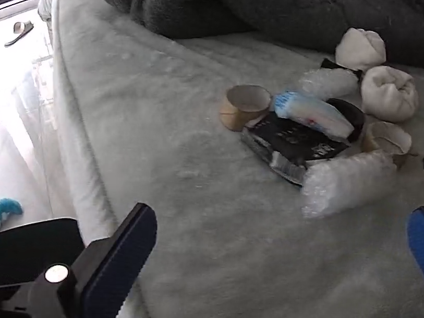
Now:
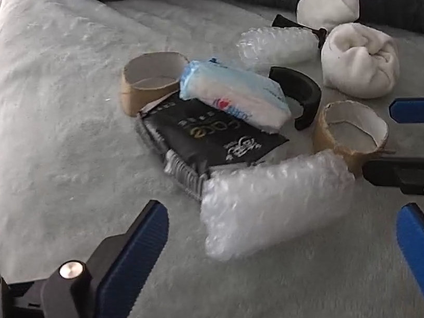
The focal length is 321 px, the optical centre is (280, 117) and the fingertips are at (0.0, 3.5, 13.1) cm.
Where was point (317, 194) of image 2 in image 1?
[377, 174]
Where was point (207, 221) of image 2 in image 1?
[307, 194]
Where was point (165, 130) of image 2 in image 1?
[270, 138]
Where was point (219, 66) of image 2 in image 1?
[303, 96]
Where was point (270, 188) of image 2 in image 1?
[351, 169]
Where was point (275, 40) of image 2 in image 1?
[328, 78]
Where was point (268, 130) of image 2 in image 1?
[337, 139]
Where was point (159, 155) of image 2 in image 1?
[265, 155]
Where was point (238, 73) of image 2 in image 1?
[316, 102]
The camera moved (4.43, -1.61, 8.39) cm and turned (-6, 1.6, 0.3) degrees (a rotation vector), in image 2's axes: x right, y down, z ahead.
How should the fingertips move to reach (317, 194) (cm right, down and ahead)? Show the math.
Match in image 1: (377, 174)
Lens distortion: small
With the camera's turn undone = (377, 174) rotated by (6, -1.6, -0.3) degrees = (366, 139)
Parallax in y = 139 - 194 = -55 px
Pixels from centre = 139 - 117 = 22 px
Depth = (focal length * move down - pixels from centre * move ahead) / parallax = (321 * (-1.61) - 22 * 8.39) / (-55) = (-516.81 - 184.58) / (-55) = -701.39 / (-55) = 12.8 cm
Right of the camera = (x - centre x) * depth / focal length = (317 - 280) * 12.8 / 321 = 1.5 cm
Down from the camera = (y - centre y) * depth / focal length = (194 - 117) * 12.8 / 321 = 3.1 cm
Offset = (right, down, depth) - fingertips = (1.5, 3.1, 12.8) - (0.0, 3.5, 13.1) = (1.5, -0.4, -0.3) cm
Between the fingers? yes
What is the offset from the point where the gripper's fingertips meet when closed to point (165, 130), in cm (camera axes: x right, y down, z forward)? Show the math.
Match in image 1: (270, 138)
Lens distortion: small
With the camera's turn undone = (270, 138) rotated by (6, -1.6, -0.3) degrees = (261, 104)
Parallax in x = 261 - 165 = 96 px
Pixels from centre = 261 - 280 = -19 px
Depth = (focal length * move right - pixels from centre * move ahead) / parallax = (321 * 4.43 - (-19) * 8.39) / 96 = (1422.03 - (-159.41)) / 96 = 1581.44 / 96 = 16.5 cm
Right of the camera ≈ -6.2 cm
Down from the camera ≈ 0.7 cm
Offset = (right, down, depth) - fingertips = (-6.2, 0.7, 16.5) - (0.0, 3.5, 13.1) = (-6.2, -2.8, 3.4) cm
Between the fingers? no
